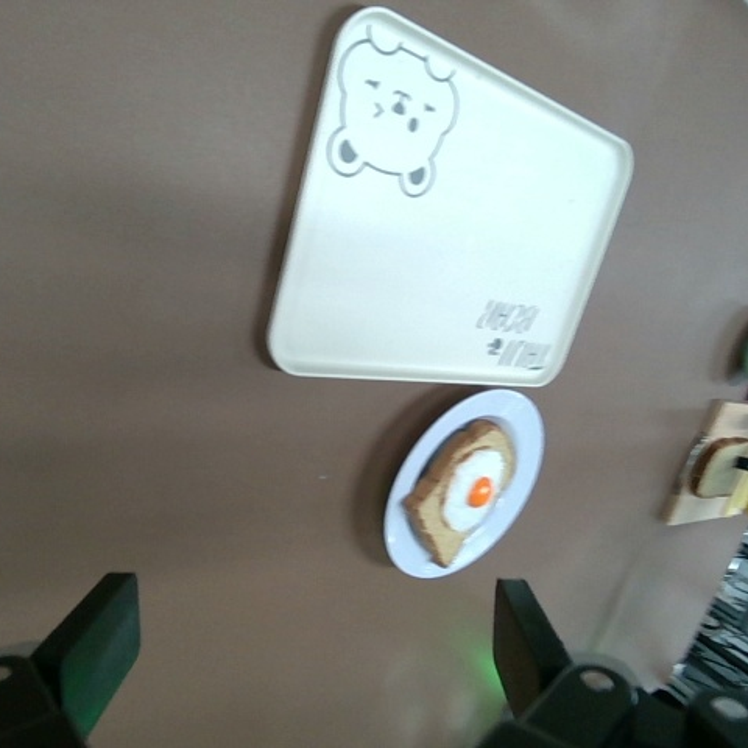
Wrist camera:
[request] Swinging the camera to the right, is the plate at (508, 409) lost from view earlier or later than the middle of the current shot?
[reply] later
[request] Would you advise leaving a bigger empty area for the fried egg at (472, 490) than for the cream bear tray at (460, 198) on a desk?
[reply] no
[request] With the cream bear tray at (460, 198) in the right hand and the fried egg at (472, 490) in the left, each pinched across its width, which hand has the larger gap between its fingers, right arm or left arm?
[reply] right arm
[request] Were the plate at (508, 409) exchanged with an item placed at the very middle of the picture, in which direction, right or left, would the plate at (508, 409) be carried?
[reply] left
